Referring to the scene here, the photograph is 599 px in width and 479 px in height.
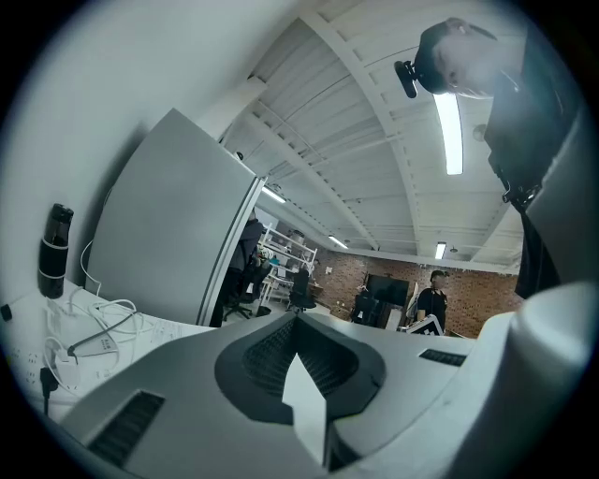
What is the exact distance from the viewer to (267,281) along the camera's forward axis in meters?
2.639

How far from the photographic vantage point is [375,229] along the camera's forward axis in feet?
12.822

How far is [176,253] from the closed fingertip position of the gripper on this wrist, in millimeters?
587

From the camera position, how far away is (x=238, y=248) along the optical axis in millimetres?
1448

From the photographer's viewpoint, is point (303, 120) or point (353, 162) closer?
point (303, 120)

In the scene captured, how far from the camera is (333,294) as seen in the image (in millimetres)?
4740

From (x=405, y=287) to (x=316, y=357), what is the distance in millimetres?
4579

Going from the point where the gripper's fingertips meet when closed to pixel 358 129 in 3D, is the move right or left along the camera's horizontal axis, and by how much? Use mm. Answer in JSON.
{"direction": "right", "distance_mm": 761}

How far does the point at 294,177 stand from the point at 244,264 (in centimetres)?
224.0

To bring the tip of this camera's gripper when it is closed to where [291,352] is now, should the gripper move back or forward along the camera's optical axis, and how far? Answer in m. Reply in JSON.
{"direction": "back", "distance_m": 0.018}

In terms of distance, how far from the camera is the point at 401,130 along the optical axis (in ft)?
3.986

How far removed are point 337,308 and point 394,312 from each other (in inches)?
72.03

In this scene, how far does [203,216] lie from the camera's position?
512 millimetres

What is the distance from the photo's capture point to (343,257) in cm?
502.9

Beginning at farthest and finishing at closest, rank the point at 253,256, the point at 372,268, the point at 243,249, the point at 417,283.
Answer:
the point at 372,268
the point at 417,283
the point at 253,256
the point at 243,249

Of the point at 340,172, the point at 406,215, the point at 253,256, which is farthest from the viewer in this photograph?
the point at 406,215

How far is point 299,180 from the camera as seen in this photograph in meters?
3.003

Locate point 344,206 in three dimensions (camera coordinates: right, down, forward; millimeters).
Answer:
(1100, -804, 3278)

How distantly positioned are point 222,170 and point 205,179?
0.086 m

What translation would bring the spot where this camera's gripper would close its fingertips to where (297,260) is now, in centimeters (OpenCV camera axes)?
(-8.0, 62.0, 431.8)

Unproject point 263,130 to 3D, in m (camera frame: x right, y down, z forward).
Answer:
(-0.557, -1.693, 1.834)

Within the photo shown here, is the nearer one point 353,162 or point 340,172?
point 353,162

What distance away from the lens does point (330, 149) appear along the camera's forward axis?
6.425 ft

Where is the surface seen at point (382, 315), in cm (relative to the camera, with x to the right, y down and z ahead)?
(239.7, 221.6, 344.8)

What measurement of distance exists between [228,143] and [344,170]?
2.405 metres

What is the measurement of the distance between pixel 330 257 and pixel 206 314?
196.65 inches
